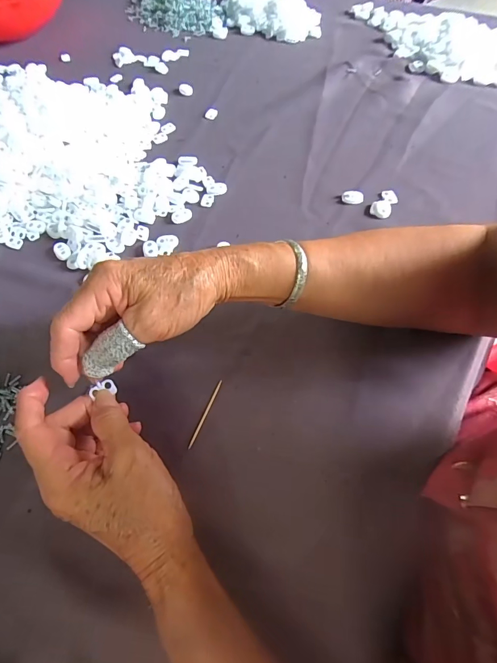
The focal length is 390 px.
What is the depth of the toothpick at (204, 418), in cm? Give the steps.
Edge pixels: (221, 380), (188, 450)
Actual size ≈ 6.2 cm
Size in pixels = √((221 − 188)² + (450 − 380)²) = 77 px
Depth = focal length × actual size ÷ size in pixels = 390 × 6.2 ÷ 77 = 31.4 cm
